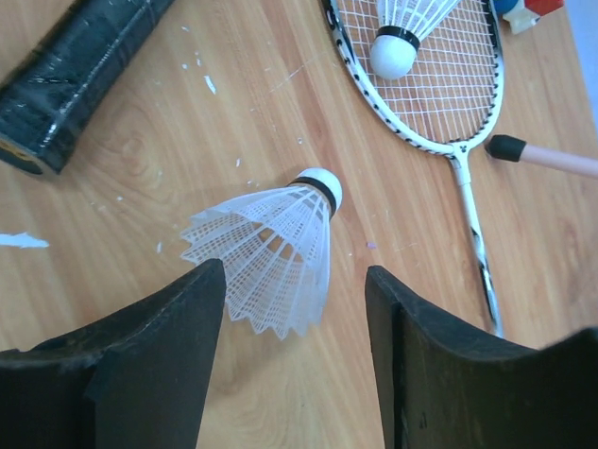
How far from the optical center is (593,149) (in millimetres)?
474

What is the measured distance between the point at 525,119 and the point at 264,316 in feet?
1.08

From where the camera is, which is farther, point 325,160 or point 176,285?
point 325,160

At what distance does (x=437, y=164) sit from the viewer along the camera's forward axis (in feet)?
0.94

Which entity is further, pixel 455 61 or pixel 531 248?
pixel 531 248

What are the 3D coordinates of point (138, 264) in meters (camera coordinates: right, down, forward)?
(-0.064, 0.016, 0.163)

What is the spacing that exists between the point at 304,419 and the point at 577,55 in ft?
1.72

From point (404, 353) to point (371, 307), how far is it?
47 mm

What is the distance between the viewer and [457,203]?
0.970 feet

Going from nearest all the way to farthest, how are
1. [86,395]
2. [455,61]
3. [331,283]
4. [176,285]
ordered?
[86,395] → [176,285] → [331,283] → [455,61]

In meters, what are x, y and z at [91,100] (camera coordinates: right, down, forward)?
(-0.071, -0.042, 0.140)

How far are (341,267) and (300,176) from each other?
2.38 inches

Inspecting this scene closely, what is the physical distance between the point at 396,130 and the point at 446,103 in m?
0.07

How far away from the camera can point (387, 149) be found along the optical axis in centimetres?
25.6

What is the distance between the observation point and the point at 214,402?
175mm

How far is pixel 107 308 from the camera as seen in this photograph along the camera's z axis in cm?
15.5

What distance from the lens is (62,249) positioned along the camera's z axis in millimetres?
148

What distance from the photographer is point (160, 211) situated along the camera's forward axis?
0.557 ft

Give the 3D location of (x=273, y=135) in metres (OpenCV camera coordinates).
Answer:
(-0.013, -0.045, 0.206)

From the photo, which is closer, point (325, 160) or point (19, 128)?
point (19, 128)

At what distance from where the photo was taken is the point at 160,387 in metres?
0.09

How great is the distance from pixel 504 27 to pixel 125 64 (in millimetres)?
358

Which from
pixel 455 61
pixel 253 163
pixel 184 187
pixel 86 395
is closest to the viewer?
pixel 86 395
